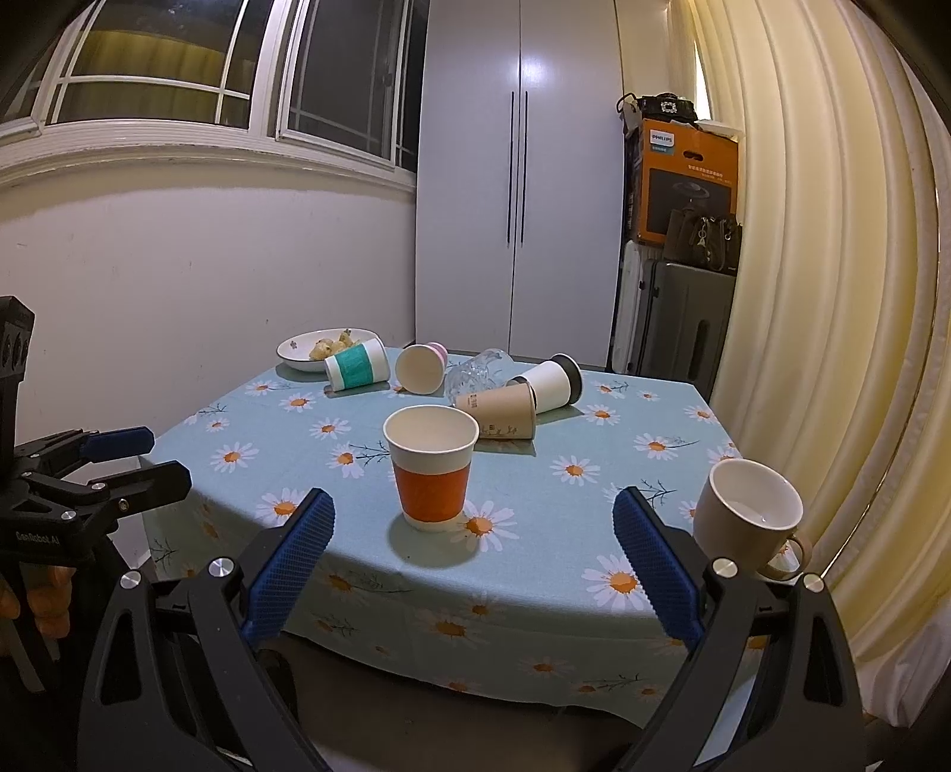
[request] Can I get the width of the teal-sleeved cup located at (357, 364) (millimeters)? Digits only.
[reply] 65
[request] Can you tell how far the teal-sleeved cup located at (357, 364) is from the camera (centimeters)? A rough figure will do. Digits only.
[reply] 54
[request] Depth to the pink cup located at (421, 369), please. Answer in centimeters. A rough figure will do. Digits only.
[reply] 54
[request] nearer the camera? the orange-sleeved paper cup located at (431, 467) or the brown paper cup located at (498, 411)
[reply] orange-sleeved paper cup
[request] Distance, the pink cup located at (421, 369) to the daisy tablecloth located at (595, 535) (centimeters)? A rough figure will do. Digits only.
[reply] 35
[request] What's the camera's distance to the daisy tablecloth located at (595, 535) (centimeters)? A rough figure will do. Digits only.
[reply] 30
